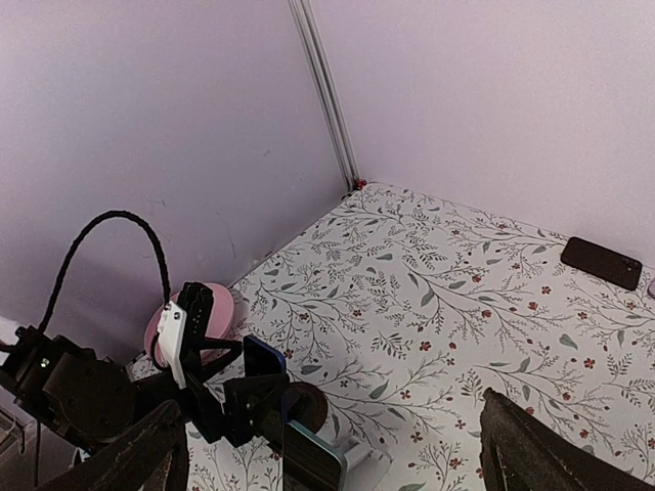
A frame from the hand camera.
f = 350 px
> nearer the camera? point (244, 452) or point (452, 183)
point (244, 452)
> Report the point-to-point distance between point (218, 174) and point (49, 69).
15.7 in
> Straight-line distance, point (378, 40) to point (244, 452)?
28.8 in
> Let me know the depth of point (133, 239).
23.7 in
> How far apart are point (395, 260) and point (133, 239) in real space, point to point?
19.6 in
> Find the depth of point (378, 40).
23.4 in
> Guess how far point (395, 260) is from the lens.
24.4 in
